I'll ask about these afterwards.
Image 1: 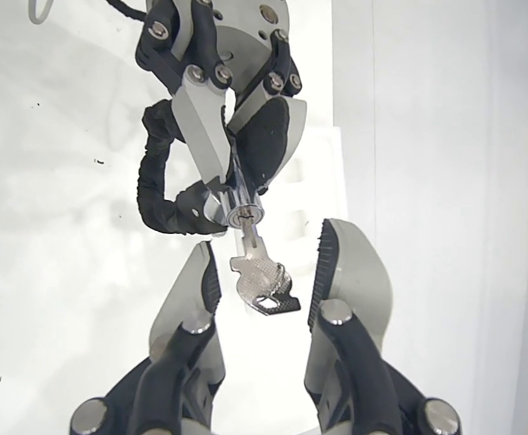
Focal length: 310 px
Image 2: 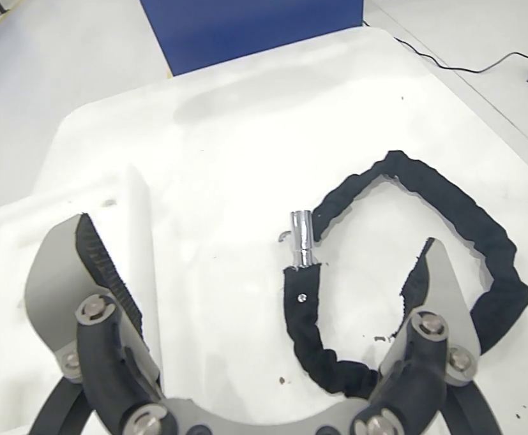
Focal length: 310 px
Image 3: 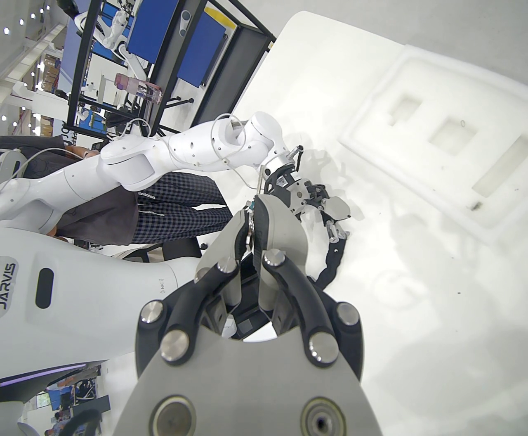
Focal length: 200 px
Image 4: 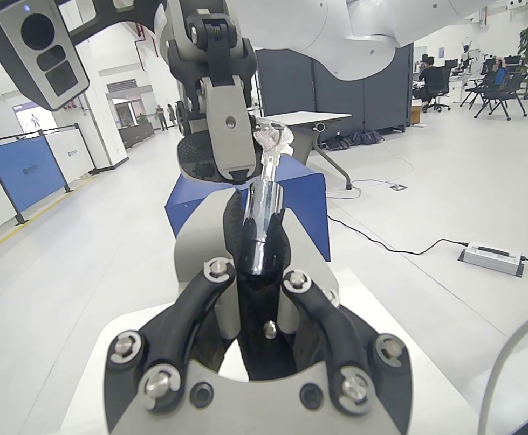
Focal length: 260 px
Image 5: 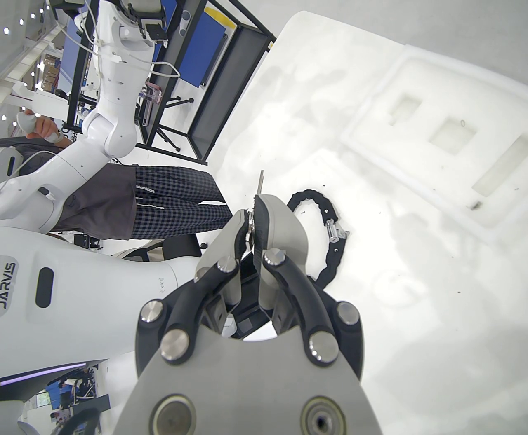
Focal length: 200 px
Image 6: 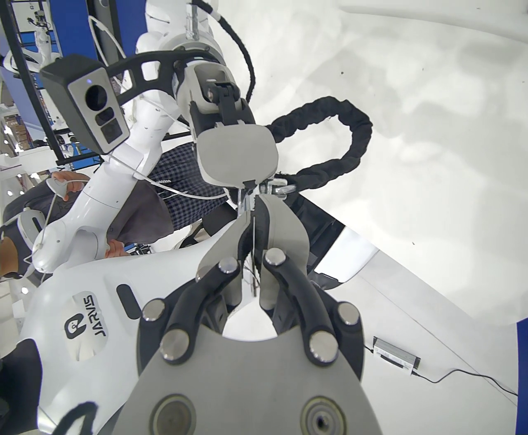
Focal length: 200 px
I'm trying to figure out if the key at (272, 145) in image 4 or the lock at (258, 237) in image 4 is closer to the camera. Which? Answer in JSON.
{"answer": "lock"}
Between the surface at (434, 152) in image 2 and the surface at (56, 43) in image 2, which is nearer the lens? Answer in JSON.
{"answer": "surface at (434, 152) in image 2"}
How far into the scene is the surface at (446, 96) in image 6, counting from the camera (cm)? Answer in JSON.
{"answer_cm": 28.0}
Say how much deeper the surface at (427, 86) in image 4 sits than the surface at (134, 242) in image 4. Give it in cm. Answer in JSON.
{"answer_cm": 339.4}
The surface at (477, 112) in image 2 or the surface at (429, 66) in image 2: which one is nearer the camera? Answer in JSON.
{"answer": "surface at (477, 112) in image 2"}
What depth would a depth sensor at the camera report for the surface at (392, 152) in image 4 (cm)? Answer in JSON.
{"answer_cm": 361.6}
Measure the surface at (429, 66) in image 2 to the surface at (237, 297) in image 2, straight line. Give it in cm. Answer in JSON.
{"answer_cm": 169.2}
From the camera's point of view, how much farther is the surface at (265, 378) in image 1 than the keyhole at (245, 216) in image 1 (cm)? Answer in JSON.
{"answer_cm": 38.6}
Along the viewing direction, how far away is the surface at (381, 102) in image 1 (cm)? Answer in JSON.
{"answer_cm": 140.5}
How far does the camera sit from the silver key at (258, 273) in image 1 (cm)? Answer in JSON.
{"answer_cm": 12.8}
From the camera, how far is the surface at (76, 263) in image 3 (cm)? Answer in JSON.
{"answer_cm": 38.0}
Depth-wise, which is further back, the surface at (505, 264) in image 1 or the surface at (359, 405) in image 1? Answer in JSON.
{"answer": "surface at (505, 264) in image 1"}
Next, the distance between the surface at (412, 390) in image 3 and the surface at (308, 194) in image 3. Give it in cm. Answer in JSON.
{"answer_cm": 40.0}
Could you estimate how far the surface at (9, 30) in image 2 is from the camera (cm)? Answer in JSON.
{"answer_cm": 333.9}
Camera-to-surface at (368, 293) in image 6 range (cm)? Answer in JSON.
{"answer_cm": 127.3}
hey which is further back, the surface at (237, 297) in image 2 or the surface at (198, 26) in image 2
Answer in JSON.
{"answer": "surface at (198, 26) in image 2"}
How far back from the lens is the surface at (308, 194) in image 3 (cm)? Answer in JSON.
{"answer_cm": 38.0}
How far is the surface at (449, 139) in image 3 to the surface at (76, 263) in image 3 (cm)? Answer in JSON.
{"answer_cm": 71.2}
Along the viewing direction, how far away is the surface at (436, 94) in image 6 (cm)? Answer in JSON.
{"answer_cm": 28.9}
